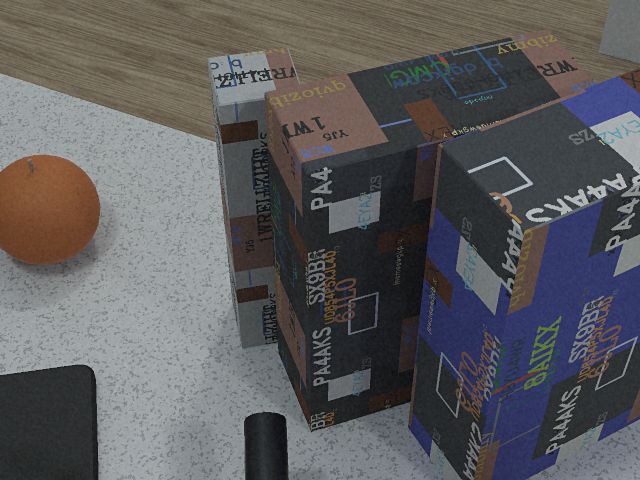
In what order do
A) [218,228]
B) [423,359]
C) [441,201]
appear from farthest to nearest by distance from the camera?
[218,228] → [423,359] → [441,201]

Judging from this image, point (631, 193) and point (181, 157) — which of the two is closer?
point (631, 193)

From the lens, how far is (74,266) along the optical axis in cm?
68.9

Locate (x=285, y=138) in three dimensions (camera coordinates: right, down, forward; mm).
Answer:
(-16, -47, 469)

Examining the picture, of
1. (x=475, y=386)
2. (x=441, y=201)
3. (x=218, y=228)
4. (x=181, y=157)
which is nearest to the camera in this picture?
(x=441, y=201)

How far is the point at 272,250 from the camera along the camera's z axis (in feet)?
1.90

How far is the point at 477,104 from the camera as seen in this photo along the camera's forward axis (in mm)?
480

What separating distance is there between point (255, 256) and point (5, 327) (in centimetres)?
18.6

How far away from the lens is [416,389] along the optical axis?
0.56m

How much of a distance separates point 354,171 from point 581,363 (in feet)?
0.52

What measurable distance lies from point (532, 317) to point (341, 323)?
117mm

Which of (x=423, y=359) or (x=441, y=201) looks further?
(x=423, y=359)

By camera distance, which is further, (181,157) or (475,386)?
(181,157)

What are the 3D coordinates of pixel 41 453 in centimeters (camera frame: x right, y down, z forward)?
(-15.9, 12.2, 57.8)

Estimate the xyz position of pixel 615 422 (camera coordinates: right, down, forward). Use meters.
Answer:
(0.171, 0.105, 0.585)

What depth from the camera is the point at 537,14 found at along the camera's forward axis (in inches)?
80.62

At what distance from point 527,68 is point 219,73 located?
0.15 m

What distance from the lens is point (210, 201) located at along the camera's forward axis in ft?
2.40

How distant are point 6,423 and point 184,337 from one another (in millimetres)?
120

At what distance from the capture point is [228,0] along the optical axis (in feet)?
6.84

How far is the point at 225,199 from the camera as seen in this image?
563mm

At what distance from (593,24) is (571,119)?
167.5cm

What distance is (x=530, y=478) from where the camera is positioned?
0.57m
